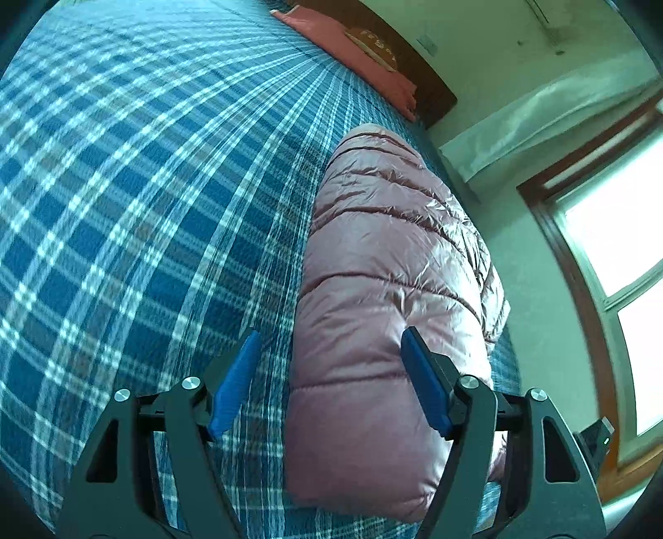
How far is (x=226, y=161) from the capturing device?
0.626 feet

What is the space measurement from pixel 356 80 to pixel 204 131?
0.98 m

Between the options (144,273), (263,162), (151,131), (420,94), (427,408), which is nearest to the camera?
(427,408)

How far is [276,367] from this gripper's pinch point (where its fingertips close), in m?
0.05

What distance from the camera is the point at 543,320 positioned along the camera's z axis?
0.62 m

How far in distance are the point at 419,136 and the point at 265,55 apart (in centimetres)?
100.8

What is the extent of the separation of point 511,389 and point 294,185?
715mm

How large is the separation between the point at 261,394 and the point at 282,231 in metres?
0.12

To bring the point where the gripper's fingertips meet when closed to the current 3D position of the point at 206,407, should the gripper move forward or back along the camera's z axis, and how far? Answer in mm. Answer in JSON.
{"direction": "back", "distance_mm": 67}

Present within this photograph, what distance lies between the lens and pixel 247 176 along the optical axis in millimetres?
201

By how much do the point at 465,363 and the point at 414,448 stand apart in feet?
0.18

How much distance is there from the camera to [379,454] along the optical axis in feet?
0.28

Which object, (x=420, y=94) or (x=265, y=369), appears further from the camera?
(x=420, y=94)

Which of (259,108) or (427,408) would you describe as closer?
(427,408)

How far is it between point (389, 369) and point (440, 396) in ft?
0.13

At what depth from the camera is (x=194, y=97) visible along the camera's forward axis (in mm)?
191

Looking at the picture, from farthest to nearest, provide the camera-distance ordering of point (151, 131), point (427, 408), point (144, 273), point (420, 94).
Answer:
point (420, 94) → point (151, 131) → point (144, 273) → point (427, 408)

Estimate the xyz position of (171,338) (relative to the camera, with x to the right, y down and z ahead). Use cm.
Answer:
(-8.3, 3.5, 11.3)

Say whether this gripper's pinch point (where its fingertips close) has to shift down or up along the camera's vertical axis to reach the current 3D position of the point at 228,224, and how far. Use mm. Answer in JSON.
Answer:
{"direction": "up", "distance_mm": 67}

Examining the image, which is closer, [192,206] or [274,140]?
[192,206]

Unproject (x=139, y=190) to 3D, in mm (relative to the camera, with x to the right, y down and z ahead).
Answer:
(-124, -51, 126)

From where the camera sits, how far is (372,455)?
0.281 feet

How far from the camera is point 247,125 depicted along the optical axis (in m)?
0.23

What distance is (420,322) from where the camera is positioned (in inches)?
5.02

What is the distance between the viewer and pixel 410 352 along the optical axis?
103 mm

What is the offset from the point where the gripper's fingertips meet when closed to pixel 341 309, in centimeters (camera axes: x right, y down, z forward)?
(0.5, -1.5, 0.0)

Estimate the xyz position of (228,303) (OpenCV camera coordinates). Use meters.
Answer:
(-0.062, 0.020, 0.146)
